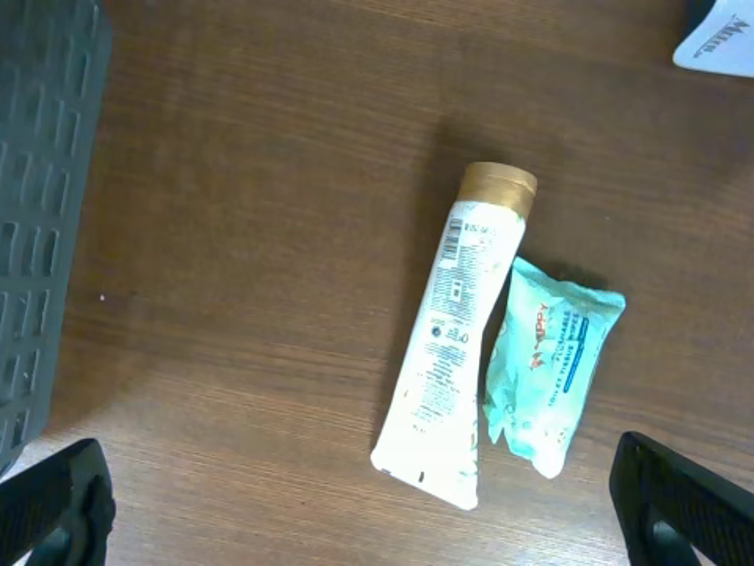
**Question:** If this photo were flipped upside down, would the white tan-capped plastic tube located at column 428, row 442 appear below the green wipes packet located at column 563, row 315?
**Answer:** no

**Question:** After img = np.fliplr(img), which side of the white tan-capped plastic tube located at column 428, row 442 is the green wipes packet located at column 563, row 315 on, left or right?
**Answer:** left

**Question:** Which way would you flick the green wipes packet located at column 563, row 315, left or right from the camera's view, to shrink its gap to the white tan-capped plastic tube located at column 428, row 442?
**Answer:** left

